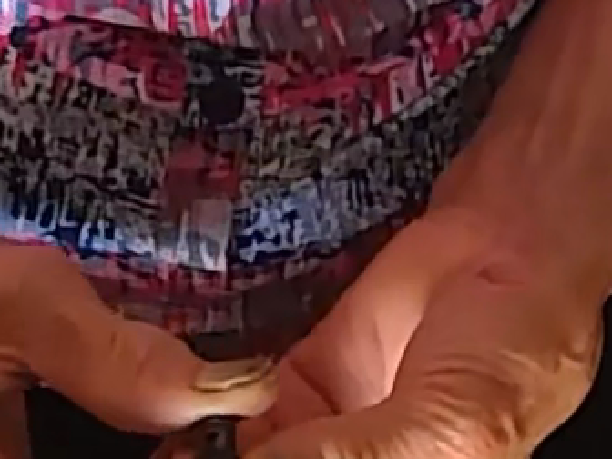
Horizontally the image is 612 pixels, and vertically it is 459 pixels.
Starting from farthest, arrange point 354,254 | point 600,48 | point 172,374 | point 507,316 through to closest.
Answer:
point 354,254, point 600,48, point 507,316, point 172,374

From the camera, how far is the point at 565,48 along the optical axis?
31.6 centimetres

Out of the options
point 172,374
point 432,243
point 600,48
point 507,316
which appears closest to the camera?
point 172,374

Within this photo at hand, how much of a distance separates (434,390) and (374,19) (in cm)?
11.1

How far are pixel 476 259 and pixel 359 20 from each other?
76mm

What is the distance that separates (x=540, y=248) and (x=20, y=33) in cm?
14.9

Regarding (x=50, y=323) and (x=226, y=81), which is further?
(x=226, y=81)

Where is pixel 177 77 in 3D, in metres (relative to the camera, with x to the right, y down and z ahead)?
(-0.034, -0.041, 0.295)

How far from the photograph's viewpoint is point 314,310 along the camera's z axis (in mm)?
386

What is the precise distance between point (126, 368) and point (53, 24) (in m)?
0.11

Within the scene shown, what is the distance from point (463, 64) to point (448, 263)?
0.08 meters

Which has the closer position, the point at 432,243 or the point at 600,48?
the point at 432,243

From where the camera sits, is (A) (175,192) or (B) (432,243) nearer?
(B) (432,243)

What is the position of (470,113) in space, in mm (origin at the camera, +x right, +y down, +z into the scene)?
(53, -37, 356)

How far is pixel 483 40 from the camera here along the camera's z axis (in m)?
0.33

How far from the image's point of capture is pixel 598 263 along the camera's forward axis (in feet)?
0.90

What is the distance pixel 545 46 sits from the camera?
1.055 feet

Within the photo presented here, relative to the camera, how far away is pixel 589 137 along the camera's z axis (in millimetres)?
297

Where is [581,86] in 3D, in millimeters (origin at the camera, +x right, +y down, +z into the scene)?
(76, -40, 306)

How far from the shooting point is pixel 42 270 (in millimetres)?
241

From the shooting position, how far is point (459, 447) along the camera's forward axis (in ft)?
0.78

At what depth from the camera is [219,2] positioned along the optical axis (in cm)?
28.3
